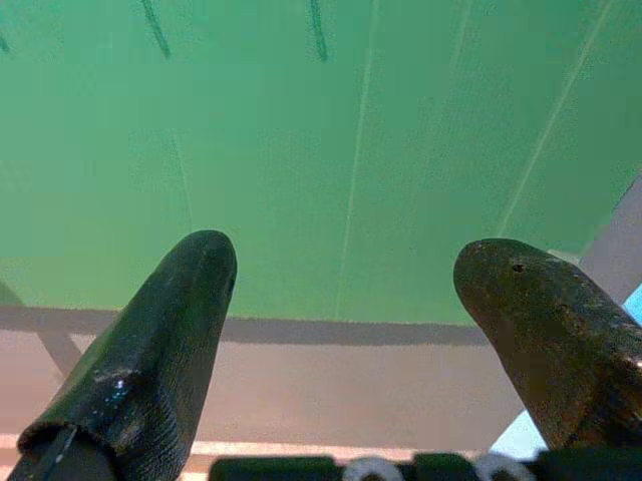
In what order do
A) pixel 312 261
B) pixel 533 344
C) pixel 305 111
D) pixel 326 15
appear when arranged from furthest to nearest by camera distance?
pixel 312 261
pixel 305 111
pixel 326 15
pixel 533 344

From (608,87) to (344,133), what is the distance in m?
0.166

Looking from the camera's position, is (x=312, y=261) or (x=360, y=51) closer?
(x=360, y=51)

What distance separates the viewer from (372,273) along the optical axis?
1.167ft

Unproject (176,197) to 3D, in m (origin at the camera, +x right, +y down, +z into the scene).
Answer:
(-0.109, -0.028, 0.306)

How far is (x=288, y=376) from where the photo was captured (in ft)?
1.642

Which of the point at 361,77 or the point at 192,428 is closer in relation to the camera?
the point at 192,428

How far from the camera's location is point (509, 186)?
11.77 inches

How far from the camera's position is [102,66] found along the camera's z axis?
246mm

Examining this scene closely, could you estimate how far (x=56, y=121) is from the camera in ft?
0.880

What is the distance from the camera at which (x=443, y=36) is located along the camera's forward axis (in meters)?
0.234

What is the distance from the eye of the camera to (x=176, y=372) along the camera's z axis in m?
0.063

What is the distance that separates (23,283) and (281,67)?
12.40 inches

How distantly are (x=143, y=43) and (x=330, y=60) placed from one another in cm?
11.0

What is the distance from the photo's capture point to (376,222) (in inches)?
12.64

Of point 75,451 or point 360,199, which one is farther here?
point 360,199

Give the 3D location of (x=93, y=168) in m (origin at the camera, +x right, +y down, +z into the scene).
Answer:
(-0.162, -0.048, 0.290)

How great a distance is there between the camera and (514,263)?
8.0 centimetres

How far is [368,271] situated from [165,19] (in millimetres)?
236

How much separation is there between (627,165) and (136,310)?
0.338 metres

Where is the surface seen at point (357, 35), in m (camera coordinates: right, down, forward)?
(0.021, -0.116, 0.235)

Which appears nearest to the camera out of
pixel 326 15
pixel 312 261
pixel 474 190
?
pixel 326 15

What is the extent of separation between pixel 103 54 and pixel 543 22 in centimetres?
25.5
